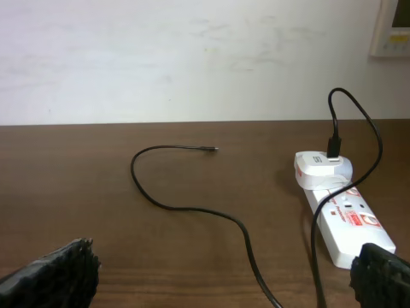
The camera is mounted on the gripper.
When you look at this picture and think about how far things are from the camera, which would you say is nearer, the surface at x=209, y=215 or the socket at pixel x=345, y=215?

the socket at pixel x=345, y=215

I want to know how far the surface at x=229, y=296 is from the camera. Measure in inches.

10.4 inches

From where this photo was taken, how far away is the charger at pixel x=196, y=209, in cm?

37.1 centimeters

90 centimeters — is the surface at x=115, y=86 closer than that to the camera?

yes

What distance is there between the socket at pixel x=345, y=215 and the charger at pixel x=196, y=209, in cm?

18.4 centimeters

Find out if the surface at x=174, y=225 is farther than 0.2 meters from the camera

yes

